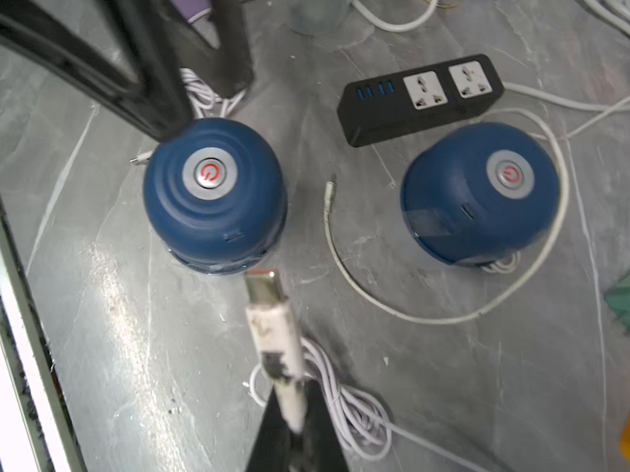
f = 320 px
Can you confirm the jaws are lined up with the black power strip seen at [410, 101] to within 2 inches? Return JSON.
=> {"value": false}
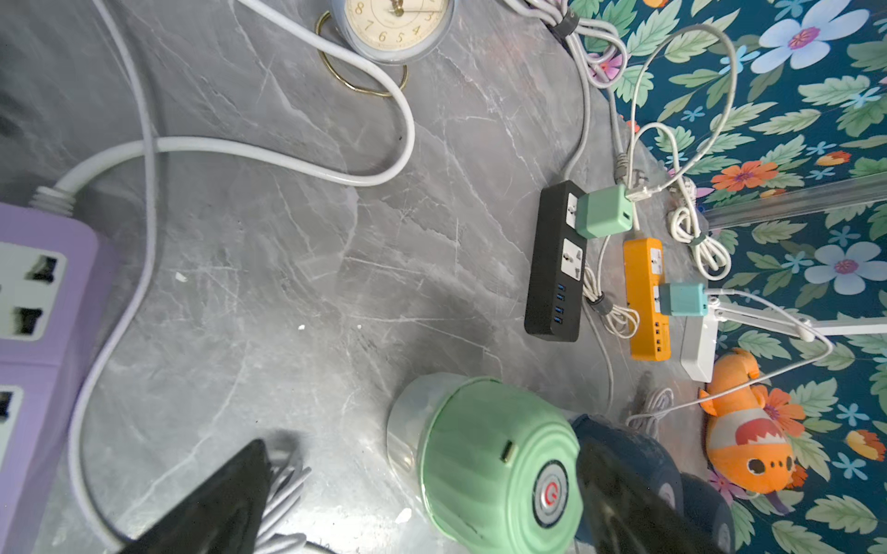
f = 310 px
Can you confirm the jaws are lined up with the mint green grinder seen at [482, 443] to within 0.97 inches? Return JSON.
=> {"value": false}
